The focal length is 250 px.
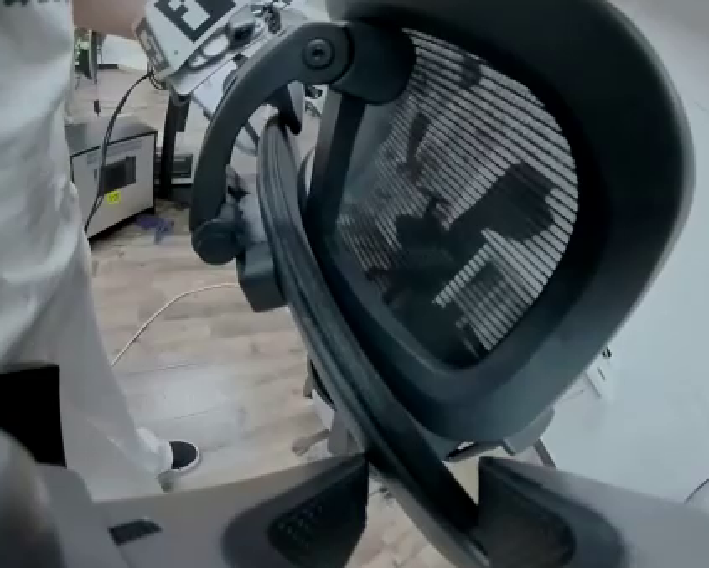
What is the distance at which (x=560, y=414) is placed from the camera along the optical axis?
3.436 feet

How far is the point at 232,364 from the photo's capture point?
973mm

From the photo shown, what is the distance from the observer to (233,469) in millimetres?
717

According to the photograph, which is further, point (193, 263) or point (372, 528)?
point (193, 263)

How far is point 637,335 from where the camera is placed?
0.750 meters

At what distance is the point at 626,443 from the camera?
2.238 ft

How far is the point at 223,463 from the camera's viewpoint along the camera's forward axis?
71.9 centimetres

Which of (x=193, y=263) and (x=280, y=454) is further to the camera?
(x=193, y=263)

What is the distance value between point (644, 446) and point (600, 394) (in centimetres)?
77.1

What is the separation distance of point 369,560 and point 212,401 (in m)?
0.812

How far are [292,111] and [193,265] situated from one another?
1.199m

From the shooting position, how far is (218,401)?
85.8 centimetres

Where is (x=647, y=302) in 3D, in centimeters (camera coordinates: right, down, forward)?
(142.7, 1.6, 72.6)

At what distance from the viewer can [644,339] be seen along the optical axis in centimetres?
71.7

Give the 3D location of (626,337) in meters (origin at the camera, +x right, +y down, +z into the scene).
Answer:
(1.376, 0.220, 0.803)

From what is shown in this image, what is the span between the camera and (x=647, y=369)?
2.218 ft

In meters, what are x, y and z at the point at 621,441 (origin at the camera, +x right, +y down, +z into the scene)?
(1.429, 0.834, 0.708)

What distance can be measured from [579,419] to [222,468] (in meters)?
1.791

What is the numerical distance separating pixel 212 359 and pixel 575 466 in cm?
206.4

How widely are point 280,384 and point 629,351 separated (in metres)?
1.718

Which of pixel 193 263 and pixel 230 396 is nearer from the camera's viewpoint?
pixel 230 396
